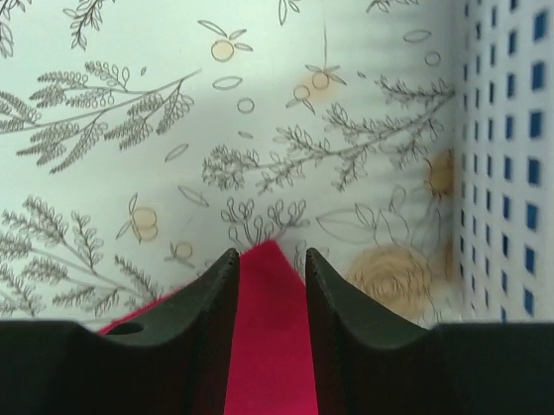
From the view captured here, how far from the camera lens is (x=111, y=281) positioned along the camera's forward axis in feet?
0.521

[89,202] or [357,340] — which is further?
[89,202]

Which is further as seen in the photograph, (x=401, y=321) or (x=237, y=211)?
(x=237, y=211)

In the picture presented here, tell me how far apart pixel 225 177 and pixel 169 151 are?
0.079 feet

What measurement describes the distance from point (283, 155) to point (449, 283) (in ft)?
0.308

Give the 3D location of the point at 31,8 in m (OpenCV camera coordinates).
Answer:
(-0.091, -0.074, 0.141)

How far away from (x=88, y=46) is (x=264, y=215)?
0.306ft

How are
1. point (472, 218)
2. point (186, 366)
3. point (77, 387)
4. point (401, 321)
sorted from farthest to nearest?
point (472, 218), point (401, 321), point (186, 366), point (77, 387)

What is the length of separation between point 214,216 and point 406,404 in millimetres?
125

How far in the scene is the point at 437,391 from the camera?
1.34 inches

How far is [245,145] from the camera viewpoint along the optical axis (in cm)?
15.6

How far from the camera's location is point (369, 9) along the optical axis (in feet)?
0.504

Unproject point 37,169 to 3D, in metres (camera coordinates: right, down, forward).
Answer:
(-0.093, -0.015, 0.149)

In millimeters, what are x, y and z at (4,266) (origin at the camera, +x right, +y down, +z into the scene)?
(-109, 24, 153)

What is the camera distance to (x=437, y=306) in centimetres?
17.5

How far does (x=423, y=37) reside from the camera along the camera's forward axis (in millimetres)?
157

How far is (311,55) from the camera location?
15.4 cm

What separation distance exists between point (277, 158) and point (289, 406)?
10.6cm

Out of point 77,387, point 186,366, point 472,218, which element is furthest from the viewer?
point 472,218

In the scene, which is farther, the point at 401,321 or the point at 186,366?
the point at 401,321

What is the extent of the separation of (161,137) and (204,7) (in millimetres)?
52

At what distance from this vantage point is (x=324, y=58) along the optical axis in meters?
0.155

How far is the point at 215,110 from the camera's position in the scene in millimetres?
153
